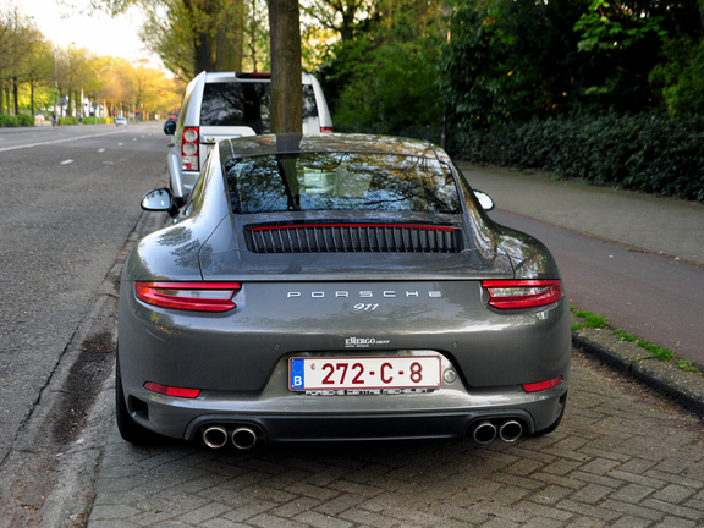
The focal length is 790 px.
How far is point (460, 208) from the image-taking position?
11.9 feet

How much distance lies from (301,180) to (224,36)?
80.3 feet

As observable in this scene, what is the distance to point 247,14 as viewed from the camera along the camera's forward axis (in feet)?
87.5

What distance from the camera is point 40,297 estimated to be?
643 cm

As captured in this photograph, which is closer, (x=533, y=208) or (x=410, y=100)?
(x=533, y=208)

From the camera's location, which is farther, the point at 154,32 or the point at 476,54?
the point at 154,32

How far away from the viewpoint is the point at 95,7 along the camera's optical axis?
27783 millimetres

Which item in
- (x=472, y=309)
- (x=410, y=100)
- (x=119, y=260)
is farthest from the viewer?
(x=410, y=100)

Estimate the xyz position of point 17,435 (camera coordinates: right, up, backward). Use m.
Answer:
(-1.56, -0.80, -3.71)

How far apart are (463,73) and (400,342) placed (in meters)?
21.7

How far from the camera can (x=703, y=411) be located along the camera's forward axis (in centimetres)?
416

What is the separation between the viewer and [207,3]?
28537 mm

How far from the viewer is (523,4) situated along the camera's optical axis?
66.2 feet

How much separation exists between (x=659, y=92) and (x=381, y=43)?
17.0 meters

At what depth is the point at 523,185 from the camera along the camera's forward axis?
1760cm

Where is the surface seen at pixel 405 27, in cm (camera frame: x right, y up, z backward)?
(207, 922, -3080)

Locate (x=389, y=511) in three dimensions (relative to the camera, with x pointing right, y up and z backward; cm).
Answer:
(14, -94, -301)

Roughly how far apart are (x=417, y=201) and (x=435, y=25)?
82.6 feet

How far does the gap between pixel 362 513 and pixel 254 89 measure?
8340 mm

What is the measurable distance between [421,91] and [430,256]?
83.3 feet

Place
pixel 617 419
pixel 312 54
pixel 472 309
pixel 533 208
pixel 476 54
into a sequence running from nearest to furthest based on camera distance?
pixel 472 309, pixel 617 419, pixel 533 208, pixel 476 54, pixel 312 54

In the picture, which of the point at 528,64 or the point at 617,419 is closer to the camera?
the point at 617,419

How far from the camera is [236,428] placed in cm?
296
